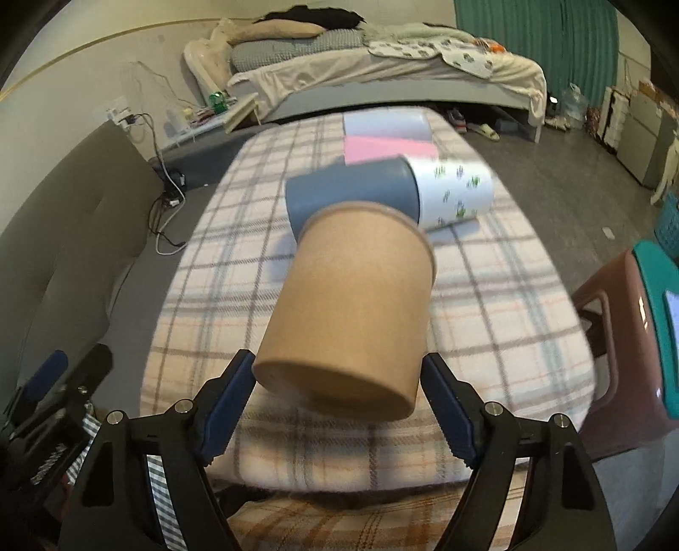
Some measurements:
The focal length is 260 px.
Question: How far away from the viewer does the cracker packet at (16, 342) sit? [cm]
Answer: I can't tell, because I don't see any cracker packet.

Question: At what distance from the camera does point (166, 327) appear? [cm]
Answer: Approximately 22.0 centimeters.

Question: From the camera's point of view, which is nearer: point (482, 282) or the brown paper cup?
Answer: the brown paper cup

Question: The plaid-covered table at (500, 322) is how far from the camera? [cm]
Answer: Close to 16.7 centimeters.

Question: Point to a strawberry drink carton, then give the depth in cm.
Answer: The camera can't see the strawberry drink carton from here.

